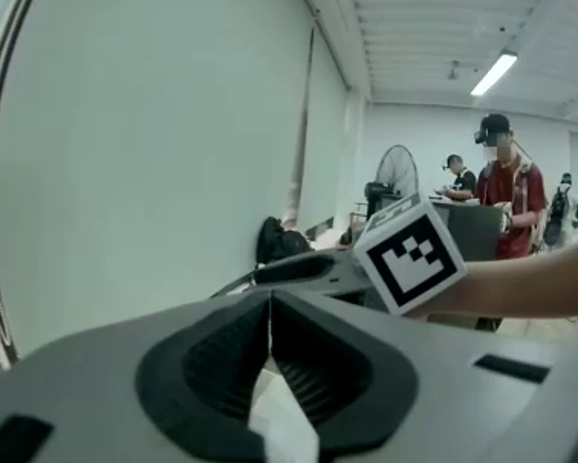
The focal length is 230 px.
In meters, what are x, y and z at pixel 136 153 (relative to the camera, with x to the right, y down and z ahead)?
(-0.415, -0.198, 0.521)

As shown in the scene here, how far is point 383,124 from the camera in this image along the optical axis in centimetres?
352.0

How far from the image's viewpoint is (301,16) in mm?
1227

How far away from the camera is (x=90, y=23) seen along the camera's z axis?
269 mm

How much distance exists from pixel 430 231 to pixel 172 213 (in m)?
0.73

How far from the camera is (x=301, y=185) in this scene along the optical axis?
1.89 metres

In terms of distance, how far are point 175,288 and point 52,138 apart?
625mm

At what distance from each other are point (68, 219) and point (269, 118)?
42.20 inches

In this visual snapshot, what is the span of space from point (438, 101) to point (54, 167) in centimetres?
451.8

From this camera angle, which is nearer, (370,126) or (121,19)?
(121,19)

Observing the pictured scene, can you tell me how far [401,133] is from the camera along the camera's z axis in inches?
136.07

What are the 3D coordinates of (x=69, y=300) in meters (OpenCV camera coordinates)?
(-0.506, 0.195, 0.416)

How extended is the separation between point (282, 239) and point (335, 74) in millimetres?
2071

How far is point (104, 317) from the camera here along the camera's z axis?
523 millimetres

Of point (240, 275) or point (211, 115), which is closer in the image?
point (211, 115)

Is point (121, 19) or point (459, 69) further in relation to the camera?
point (459, 69)

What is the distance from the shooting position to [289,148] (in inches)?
59.39

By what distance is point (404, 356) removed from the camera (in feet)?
0.20

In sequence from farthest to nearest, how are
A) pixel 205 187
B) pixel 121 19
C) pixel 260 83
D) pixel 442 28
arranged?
pixel 442 28
pixel 260 83
pixel 205 187
pixel 121 19

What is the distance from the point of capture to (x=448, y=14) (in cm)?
135.2

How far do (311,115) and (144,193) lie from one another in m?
1.58

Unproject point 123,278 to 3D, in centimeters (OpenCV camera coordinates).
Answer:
(-46.2, 15.6, 57.0)

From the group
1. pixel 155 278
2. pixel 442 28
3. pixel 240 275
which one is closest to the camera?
pixel 155 278
